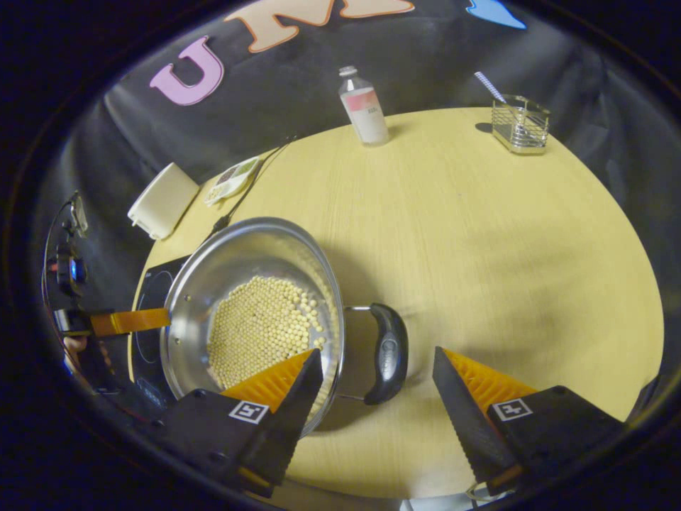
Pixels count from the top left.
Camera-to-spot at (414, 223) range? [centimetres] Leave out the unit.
26.2

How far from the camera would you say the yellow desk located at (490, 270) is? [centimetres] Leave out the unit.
19.4

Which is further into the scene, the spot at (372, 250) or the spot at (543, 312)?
spot at (372, 250)

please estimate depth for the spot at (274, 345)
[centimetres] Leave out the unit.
23.8

